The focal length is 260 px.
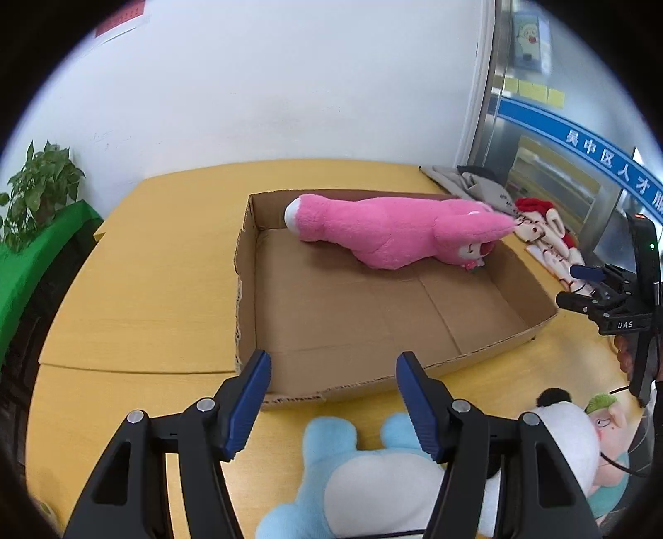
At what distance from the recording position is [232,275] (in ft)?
1.30

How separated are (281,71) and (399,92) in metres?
0.40

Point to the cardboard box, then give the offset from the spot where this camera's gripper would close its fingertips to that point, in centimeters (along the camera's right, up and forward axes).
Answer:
[373,315], offset (5.9, -0.8, 22.7)

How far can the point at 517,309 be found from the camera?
36.8cm

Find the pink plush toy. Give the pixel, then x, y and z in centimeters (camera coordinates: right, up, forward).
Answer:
[394,236], at (8.9, 6.9, 35.5)

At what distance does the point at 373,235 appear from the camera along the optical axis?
34.6cm

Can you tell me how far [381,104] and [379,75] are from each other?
0.359 feet

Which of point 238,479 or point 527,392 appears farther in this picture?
point 527,392

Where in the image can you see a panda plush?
(568, 435)

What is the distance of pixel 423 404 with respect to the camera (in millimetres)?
82

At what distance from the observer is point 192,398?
24.9cm

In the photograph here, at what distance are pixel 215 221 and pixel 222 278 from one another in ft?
0.64

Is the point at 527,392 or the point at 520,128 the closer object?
the point at 527,392

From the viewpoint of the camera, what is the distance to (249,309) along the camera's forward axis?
0.993ft

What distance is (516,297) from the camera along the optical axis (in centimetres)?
37.0

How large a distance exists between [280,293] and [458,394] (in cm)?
28.7

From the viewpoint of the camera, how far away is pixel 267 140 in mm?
779

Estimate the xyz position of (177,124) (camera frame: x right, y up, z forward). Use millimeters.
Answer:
(-564, 587, 670)

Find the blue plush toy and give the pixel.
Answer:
(373, 481)

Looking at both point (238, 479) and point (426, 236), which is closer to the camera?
point (238, 479)

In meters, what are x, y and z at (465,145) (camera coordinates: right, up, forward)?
(0.539, 0.563, 0.814)
